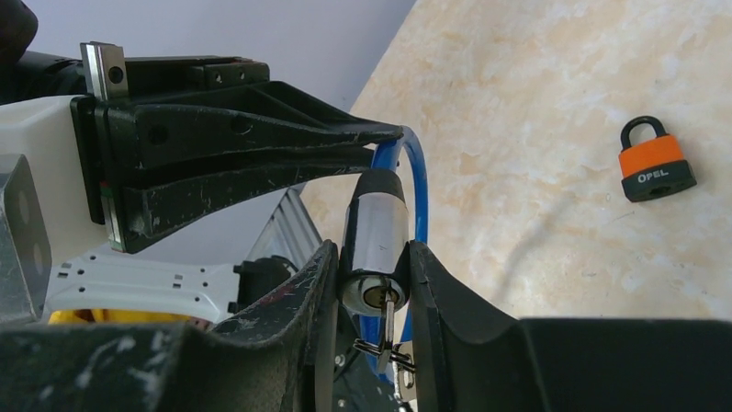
- If the arm carries something sideways from the cylinder near 374,273 to the lock, which direction does it move across the picture, right or left?
- Right.
- If you stood in front of the camera looking at it, would the lock be on your right?
- No.
- Discarding the one that sits lower in the picture, which of the cylinder near 374,273 or the lock is kept?
- The lock.
- If a point cloud filter discards everything beyond a cutoff distance, which of the lock or the cylinder near 374,273 could survive while the other is cut?
- The cylinder.
